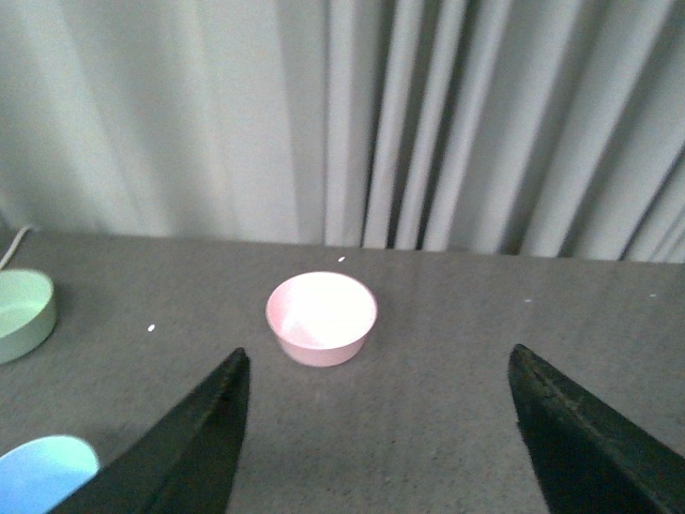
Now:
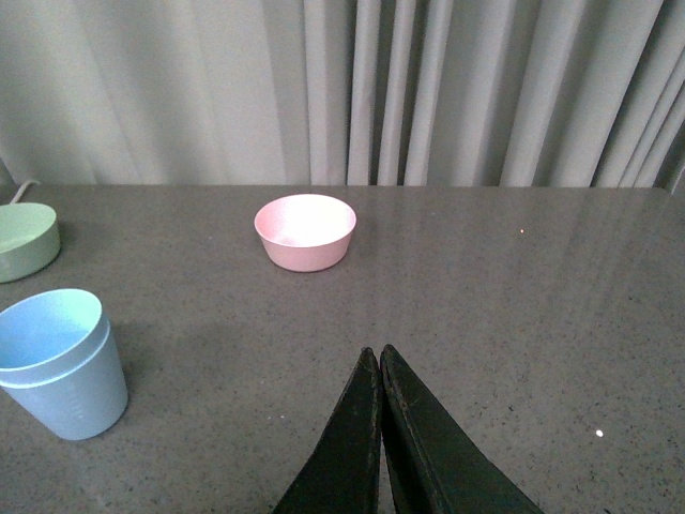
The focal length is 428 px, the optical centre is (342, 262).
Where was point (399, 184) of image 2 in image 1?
[419, 248]
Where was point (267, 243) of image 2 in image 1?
[278, 337]
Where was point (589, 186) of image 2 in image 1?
[618, 260]
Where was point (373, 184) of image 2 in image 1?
[390, 247]
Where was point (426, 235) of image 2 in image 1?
[448, 318]
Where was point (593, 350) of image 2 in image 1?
hidden
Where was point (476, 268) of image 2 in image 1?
[502, 367]
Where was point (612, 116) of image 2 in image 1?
[650, 195]
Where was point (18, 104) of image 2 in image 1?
[18, 150]
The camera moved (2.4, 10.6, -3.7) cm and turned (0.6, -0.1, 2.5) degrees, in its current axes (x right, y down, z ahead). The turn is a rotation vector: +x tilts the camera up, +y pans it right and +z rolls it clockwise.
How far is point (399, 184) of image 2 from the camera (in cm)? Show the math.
Match in image 1: (419, 248)
Lens distortion: small
With the camera's turn undone = (419, 248) rotated by (-0.6, 0.1, -2.5) degrees = (419, 249)
Shift in y = 249 - 184 = 65 px
Pixels from centre = 249 - 262 = -13 px
Depth = (focal length * move down - pixels from centre * move ahead) / shift = (428 * 10.6 - (-13) * (-3.7)) / 65 = (4536.8 - 48.1) / 65 = 4488.7 / 65 = 69.1 cm
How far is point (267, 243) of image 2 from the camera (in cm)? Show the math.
Match in image 1: (278, 337)
Lens distortion: small
With the camera's turn undone = (278, 337) rotated by (-0.6, 0.1, -2.5) degrees = (282, 344)
Shift in y = 344 - 243 = 101 px
Pixels from centre = 344 - 262 = 82 px
Depth = (focal length * move down - pixels from centre * move ahead) / shift = (428 * 10.6 - 82 * (-3.7)) / 101 = (4536.8 - (-303.4)) / 101 = 4840.2 / 101 = 47.9 cm
